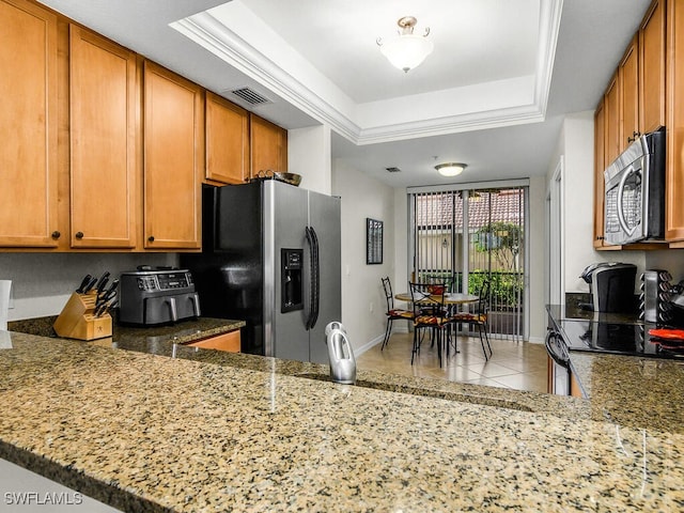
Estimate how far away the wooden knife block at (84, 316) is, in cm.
189.6
